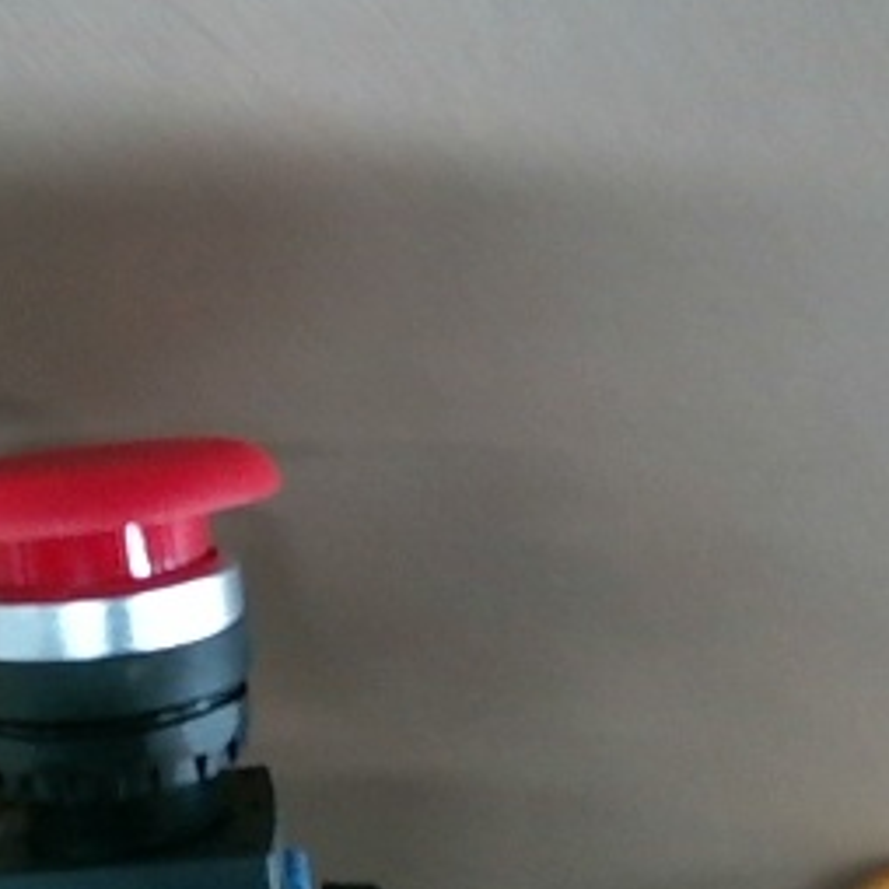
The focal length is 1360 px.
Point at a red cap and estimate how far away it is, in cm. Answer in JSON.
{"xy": [99, 519], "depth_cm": 13.1}
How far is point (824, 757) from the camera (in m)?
0.181
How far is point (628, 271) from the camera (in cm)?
16.1
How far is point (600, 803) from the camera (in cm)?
18.1
